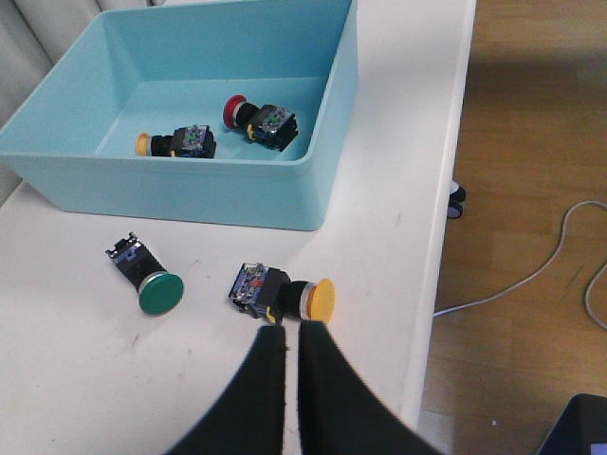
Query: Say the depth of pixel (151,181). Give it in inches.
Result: 15.1 inches.
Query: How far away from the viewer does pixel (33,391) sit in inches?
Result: Depth: 14.9 inches.
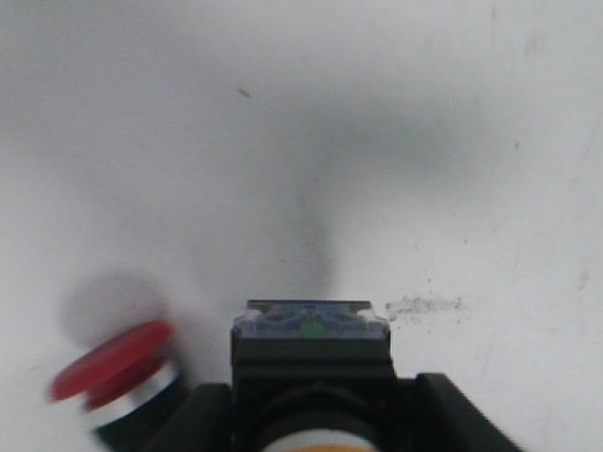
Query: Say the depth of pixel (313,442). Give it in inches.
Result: 3.2 inches.
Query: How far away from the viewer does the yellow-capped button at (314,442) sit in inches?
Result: Depth: 3.2 inches.
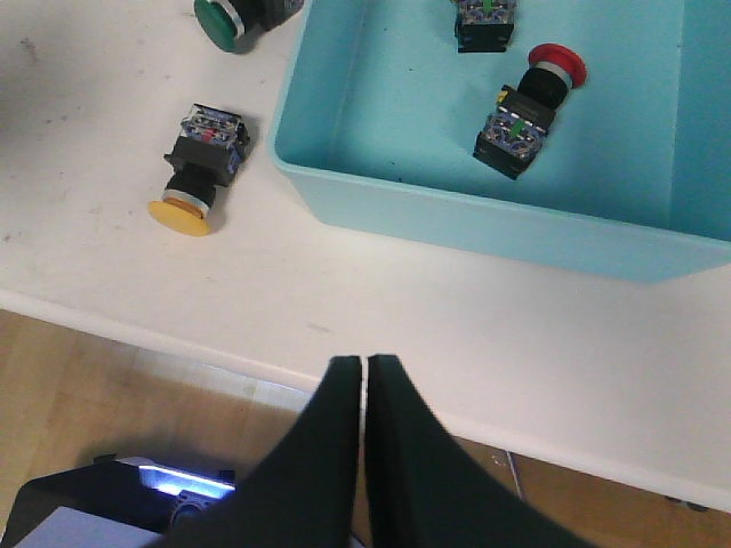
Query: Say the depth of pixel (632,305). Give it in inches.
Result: 13.6 inches.
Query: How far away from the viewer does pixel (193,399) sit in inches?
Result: Depth: 40.3 inches.
